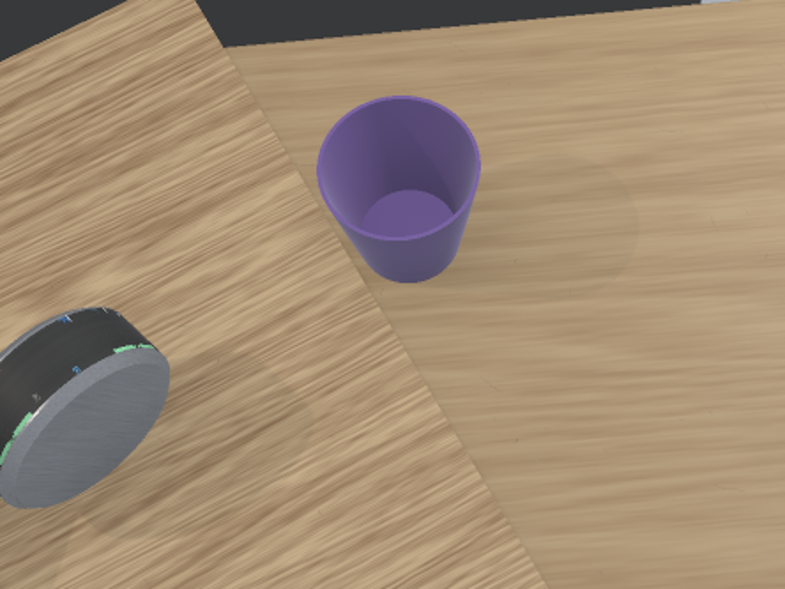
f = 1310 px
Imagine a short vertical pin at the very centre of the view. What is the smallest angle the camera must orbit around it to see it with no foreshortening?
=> Approx. 66°
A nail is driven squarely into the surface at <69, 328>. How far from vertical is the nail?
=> Approx. 31°
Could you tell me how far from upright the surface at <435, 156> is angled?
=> Approx. 9°
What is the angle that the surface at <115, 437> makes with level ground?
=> Approx. 90°
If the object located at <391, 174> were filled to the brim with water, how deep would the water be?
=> Approx. 6 cm
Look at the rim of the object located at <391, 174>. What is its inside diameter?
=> Approx. 6 cm
